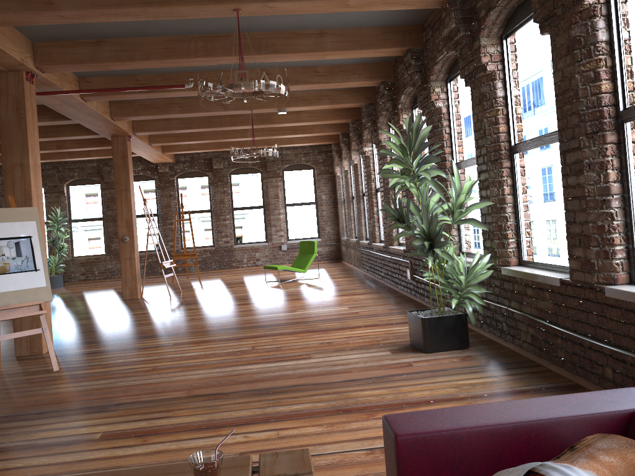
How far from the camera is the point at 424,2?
500 cm

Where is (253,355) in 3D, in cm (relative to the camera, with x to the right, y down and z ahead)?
(-60, 134, 515)

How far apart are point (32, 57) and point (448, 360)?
527 centimetres

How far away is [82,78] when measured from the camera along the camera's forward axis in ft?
24.4

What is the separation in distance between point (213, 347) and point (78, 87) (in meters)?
4.15

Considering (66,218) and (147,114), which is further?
(66,218)

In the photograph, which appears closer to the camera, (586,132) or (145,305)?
(586,132)

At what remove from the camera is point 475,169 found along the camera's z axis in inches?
222

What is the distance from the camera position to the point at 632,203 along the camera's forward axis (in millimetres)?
3272

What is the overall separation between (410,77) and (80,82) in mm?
4405

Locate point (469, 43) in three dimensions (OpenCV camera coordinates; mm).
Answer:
(1361, -1516, 4910)

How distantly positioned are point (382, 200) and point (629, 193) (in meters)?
6.23

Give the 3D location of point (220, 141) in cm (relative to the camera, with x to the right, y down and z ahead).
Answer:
(-214, -158, 1213)

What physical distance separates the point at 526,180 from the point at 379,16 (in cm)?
259

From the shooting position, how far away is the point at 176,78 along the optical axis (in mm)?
7548

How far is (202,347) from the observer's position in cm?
567

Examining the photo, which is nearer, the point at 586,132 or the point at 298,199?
the point at 586,132

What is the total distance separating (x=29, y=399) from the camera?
4276 mm

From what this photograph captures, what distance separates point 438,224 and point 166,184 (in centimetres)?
1132

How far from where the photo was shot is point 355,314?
6.89 metres

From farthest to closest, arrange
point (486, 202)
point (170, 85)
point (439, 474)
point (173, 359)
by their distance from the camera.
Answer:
point (170, 85) > point (173, 359) > point (486, 202) > point (439, 474)

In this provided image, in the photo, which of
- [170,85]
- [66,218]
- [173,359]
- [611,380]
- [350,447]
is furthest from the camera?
[66,218]

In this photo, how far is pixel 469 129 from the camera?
5798mm
